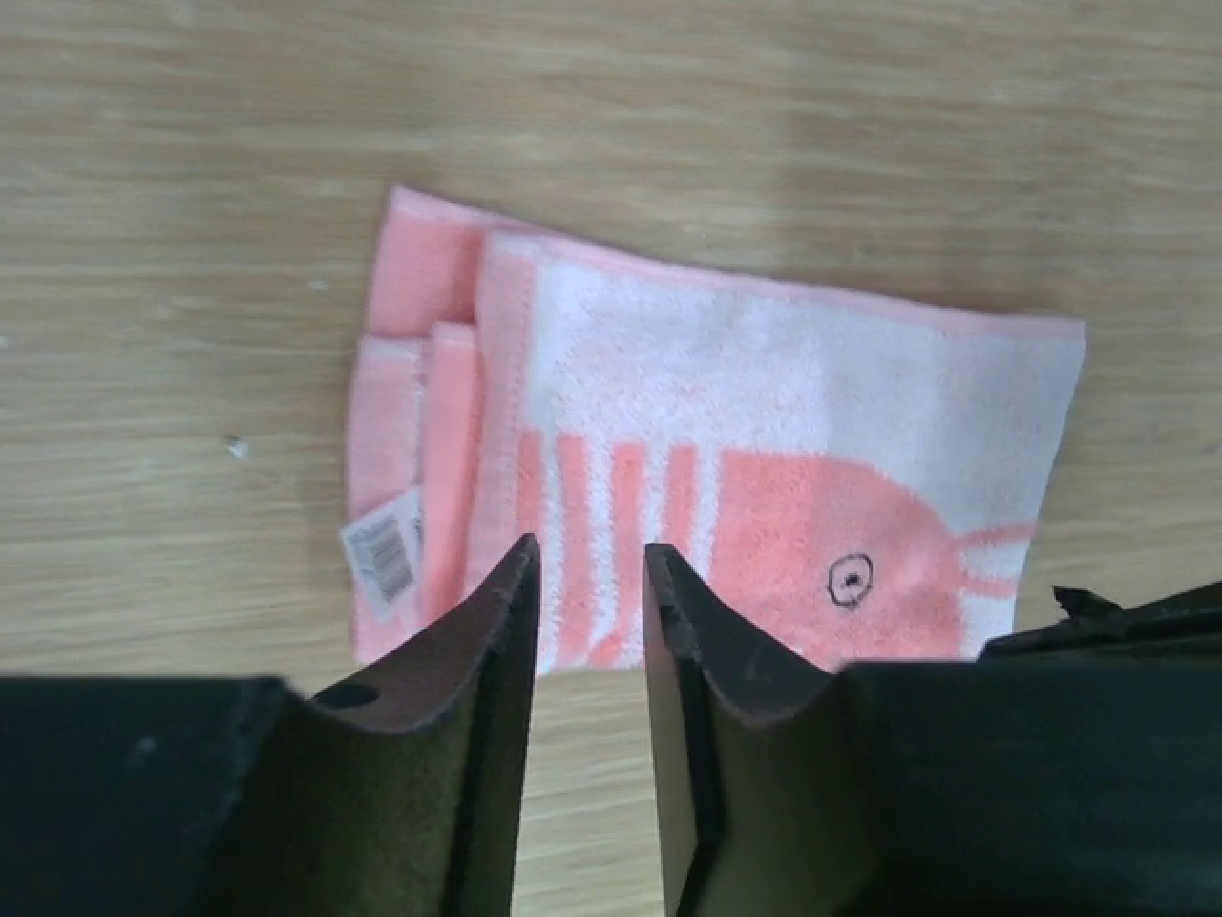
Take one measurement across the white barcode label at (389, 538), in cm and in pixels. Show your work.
Real size ≈ 2.5 cm
Edge pixels: (373, 510), (416, 585)
Size in pixels = √((416 − 373)² + (585 − 510)²) = 86 px
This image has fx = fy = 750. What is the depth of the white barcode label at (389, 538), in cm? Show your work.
Distance from the camera = focal length × real size ÷ size in pixels = 750 × 2.5 ÷ 86 = 21.8 cm
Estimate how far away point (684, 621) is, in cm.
10.1
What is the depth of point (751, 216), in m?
0.237
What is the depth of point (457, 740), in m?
0.063
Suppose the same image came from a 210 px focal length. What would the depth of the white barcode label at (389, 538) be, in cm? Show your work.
Distance from the camera = focal length × real size ÷ size in pixels = 210 × 2.5 ÷ 86 = 6.1 cm
